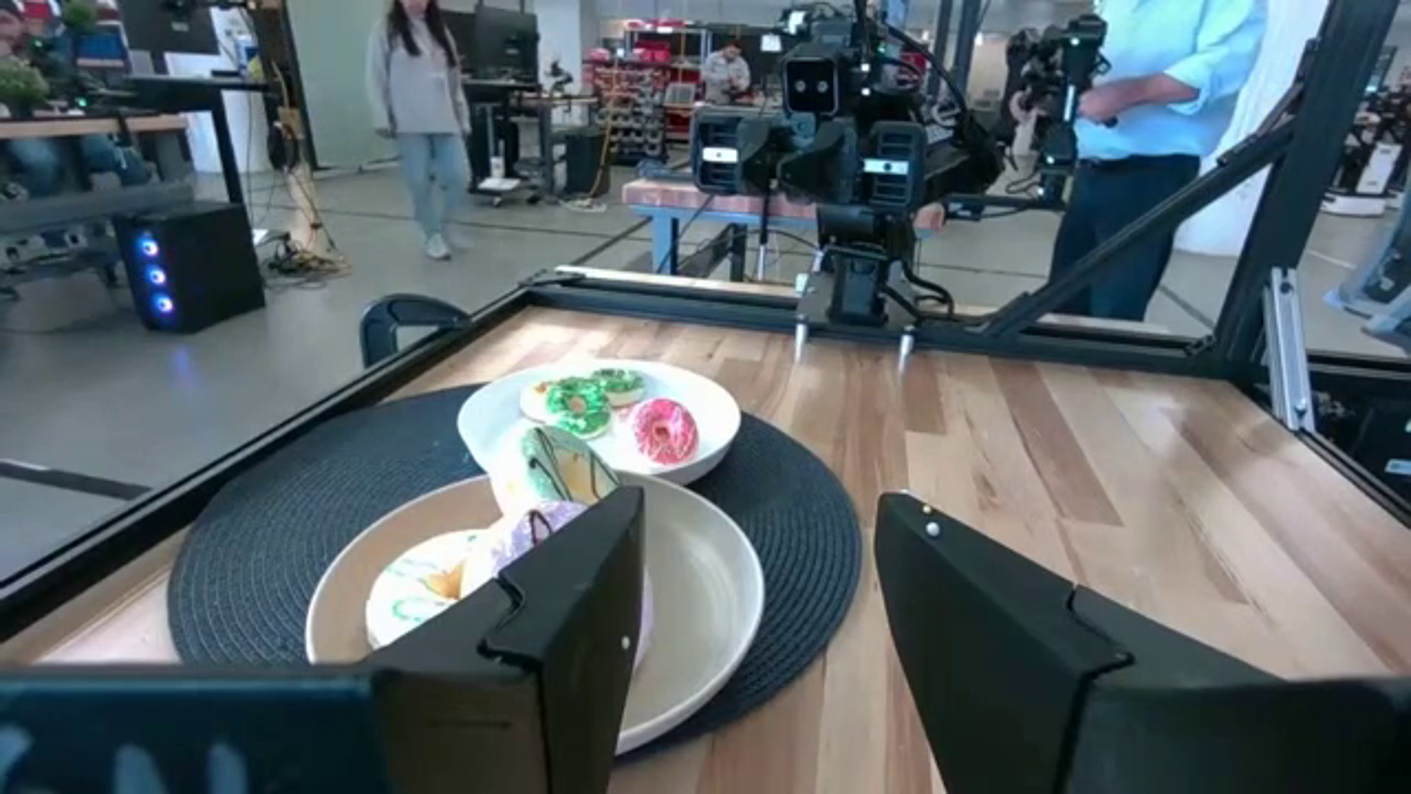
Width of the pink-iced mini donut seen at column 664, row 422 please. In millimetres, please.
A grasp on the pink-iced mini donut seen at column 664, row 422 requires a jaw opening of about 41 millimetres.
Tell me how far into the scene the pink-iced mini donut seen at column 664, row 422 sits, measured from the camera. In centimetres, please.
In this image, the depth of the pink-iced mini donut seen at column 664, row 422 is roughly 47.9 centimetres.
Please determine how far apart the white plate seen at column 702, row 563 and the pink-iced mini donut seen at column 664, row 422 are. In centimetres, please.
In the real scene, the white plate seen at column 702, row 563 and the pink-iced mini donut seen at column 664, row 422 are separated by 13.6 centimetres, point to point.
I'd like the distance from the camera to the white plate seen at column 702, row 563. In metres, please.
Along the camera's viewing axis, the white plate seen at column 702, row 563 is 0.365 metres out.
